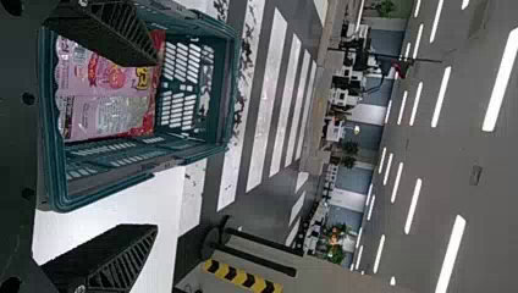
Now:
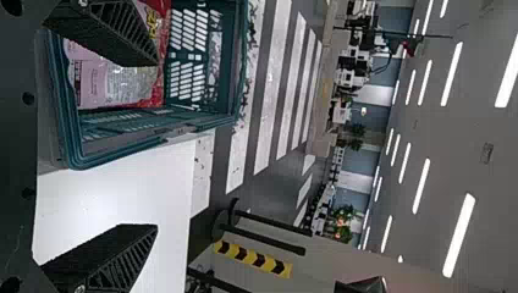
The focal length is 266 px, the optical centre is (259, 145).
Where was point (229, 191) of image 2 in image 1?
[220, 208]
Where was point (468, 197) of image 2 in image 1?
[459, 219]
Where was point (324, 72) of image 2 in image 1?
[318, 91]
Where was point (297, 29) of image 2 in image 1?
[292, 49]
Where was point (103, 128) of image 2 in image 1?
[91, 162]
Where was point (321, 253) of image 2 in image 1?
[312, 274]
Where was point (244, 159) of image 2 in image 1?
[237, 176]
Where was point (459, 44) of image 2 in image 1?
[448, 68]
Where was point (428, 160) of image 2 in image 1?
[419, 180]
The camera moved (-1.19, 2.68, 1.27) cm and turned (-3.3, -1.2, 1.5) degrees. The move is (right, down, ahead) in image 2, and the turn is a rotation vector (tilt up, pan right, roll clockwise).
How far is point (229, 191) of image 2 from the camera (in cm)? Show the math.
Match in image 1: (220, 208)
Lens distortion: small
Corrected for the turn = (220, 208) rotated by (3.3, 1.2, -1.5) degrees = (228, 193)
Disparity in y = 193 - 191 = 2 px, too small to triangulate
Depth ≈ 275.1 cm
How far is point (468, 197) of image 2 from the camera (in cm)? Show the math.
Match in image 1: (459, 219)
Lens distortion: small
Corrected for the turn = (459, 219) rotated by (3.3, 1.2, -1.5) degrees = (467, 198)
Disparity in x = 467 - 468 = -1 px, too small to triangulate
Depth ≈ 348.3 cm
